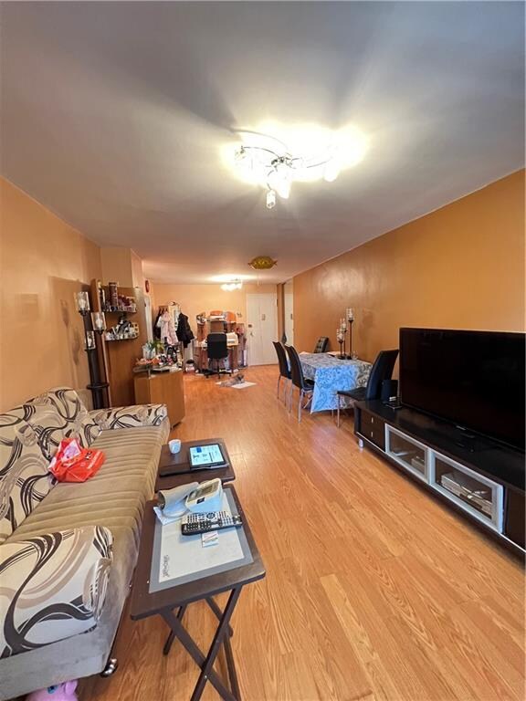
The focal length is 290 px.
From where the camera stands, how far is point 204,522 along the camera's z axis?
3.80 feet

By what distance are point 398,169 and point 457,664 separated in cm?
254

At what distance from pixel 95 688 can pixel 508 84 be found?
2921 millimetres

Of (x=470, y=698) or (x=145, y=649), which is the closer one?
(x=470, y=698)

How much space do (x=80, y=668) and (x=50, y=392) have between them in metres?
1.61

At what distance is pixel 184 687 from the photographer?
1.07 metres

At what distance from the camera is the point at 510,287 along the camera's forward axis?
80.7 inches

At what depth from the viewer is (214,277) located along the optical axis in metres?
6.41

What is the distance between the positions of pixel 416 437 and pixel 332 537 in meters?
0.94

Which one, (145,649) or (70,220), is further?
(70,220)

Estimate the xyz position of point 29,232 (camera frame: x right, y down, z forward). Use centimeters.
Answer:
(-172, -87, 211)

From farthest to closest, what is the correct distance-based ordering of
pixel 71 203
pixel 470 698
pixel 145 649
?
pixel 71 203, pixel 145 649, pixel 470 698

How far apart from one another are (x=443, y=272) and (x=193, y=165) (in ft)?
7.49

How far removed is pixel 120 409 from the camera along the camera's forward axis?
2574 millimetres

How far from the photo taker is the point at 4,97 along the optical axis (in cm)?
119

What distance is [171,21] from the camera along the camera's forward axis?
0.91m

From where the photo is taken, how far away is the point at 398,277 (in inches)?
126

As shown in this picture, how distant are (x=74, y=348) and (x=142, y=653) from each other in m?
2.49

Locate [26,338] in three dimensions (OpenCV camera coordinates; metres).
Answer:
(-1.67, -0.09, 2.01)

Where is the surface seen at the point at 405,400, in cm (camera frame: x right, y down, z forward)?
(129, 45, 257)

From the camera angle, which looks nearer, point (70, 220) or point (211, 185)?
point (211, 185)

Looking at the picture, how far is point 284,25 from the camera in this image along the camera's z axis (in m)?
0.93

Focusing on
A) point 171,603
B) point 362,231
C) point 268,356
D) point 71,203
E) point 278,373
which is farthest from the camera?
point 268,356
